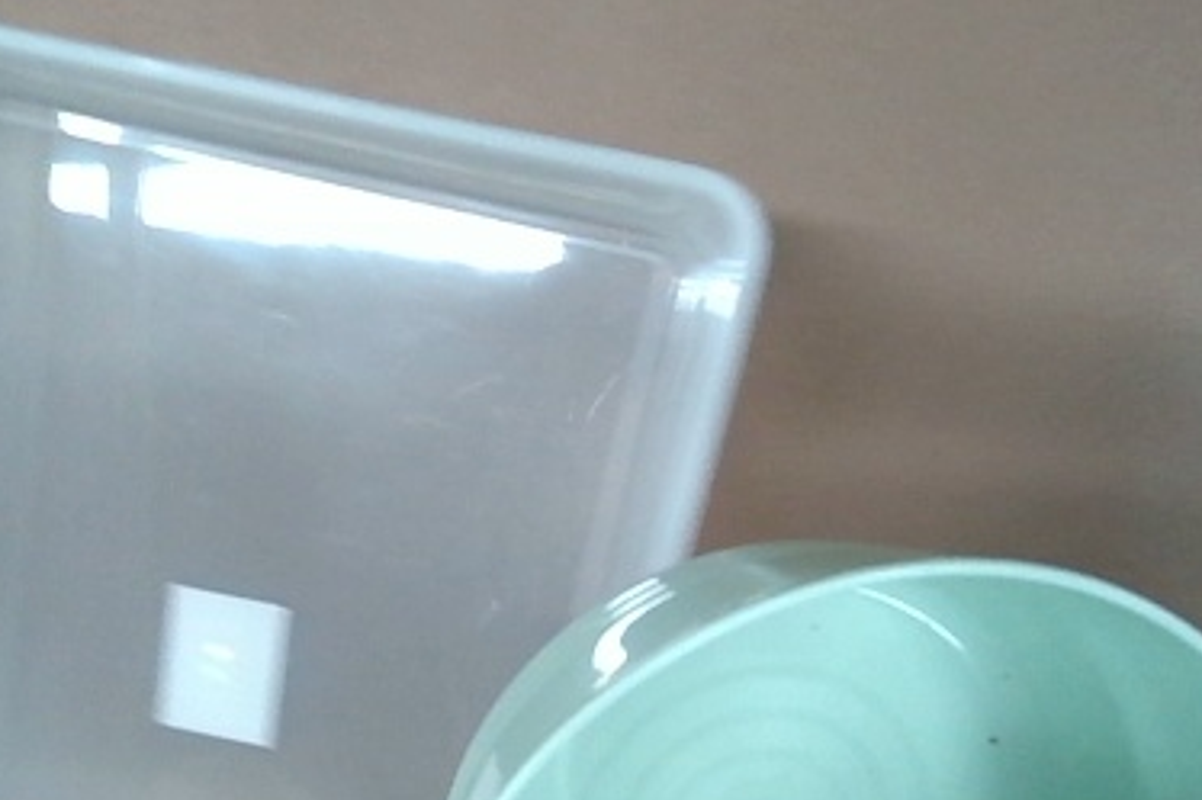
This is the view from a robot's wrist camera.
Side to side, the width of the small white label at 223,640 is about 4 centimeters.
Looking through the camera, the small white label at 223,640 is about 38 centimeters away.
